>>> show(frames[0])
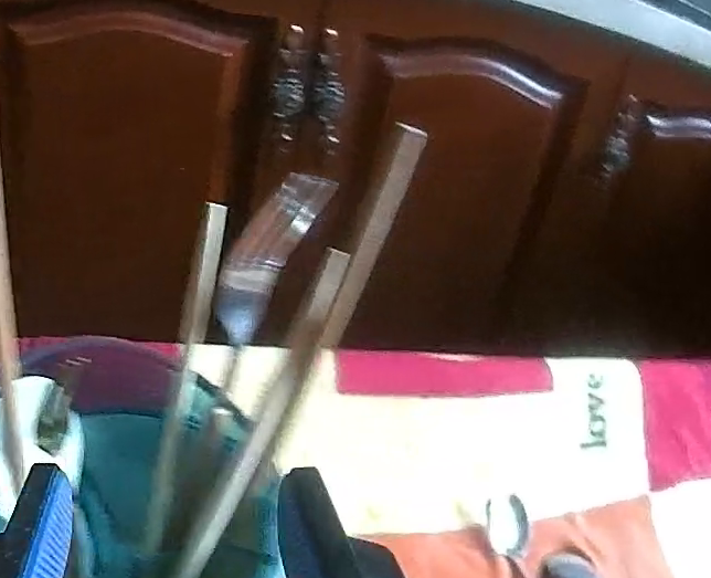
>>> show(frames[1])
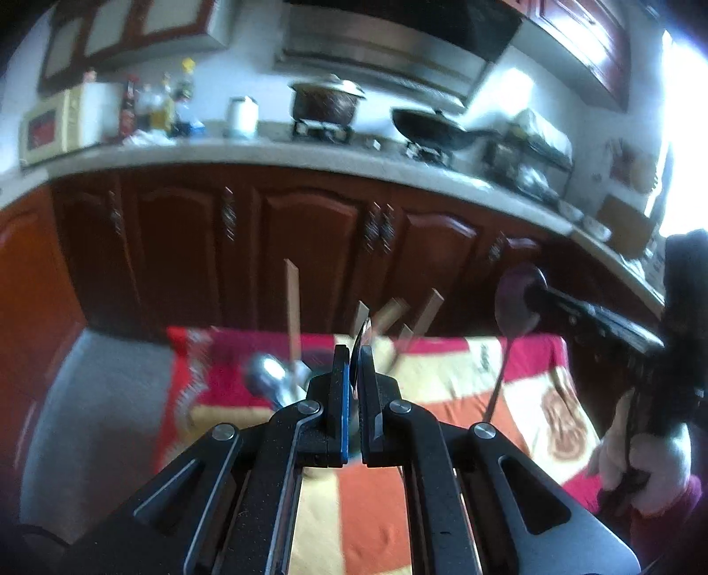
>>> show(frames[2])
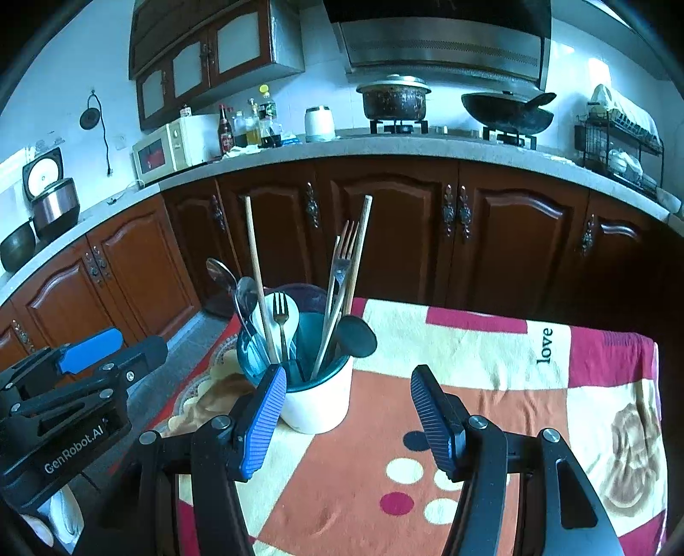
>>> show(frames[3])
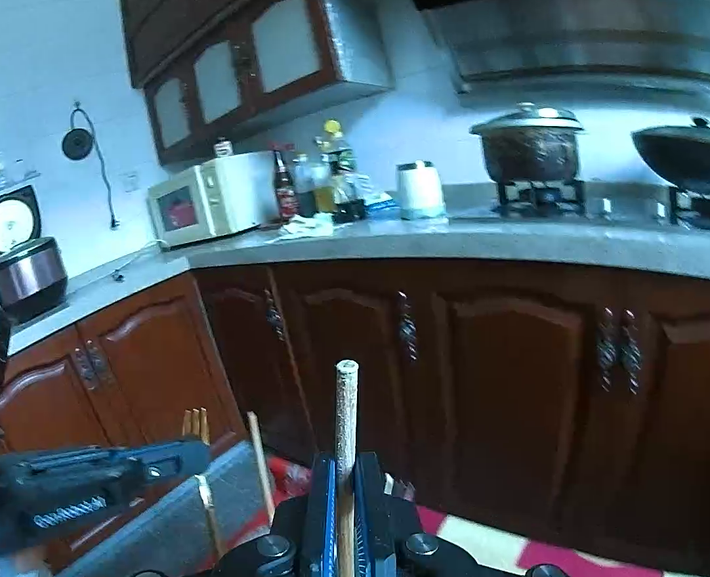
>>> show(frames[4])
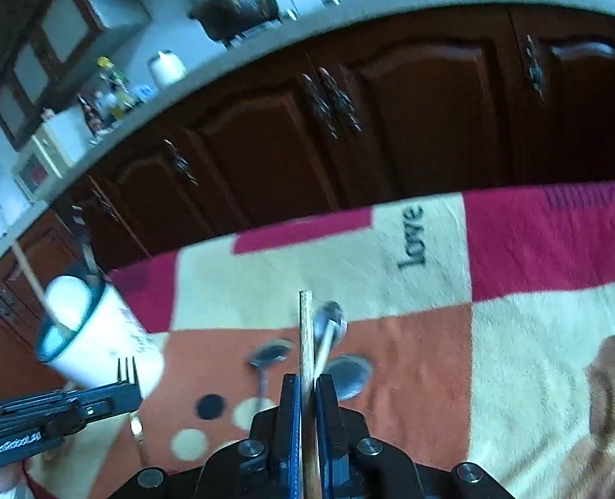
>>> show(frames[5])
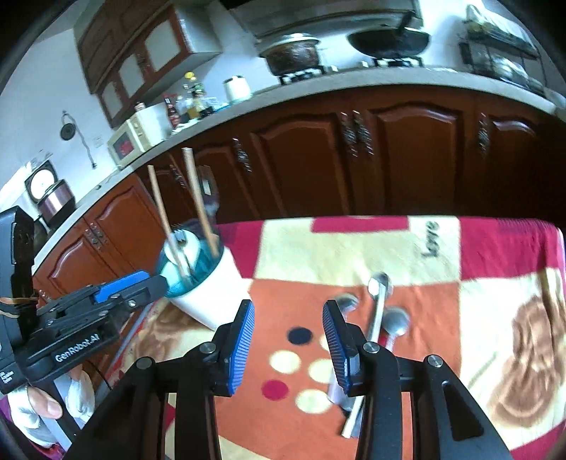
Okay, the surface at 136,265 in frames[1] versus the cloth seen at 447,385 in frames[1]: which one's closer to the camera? The cloth seen at 447,385 in frames[1] is closer.
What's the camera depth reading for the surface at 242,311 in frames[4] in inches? 13.1 inches.
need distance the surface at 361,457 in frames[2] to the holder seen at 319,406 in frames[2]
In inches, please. roughly 3.4 inches
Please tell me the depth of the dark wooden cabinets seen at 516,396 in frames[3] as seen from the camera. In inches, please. Depth: 28.2 inches.
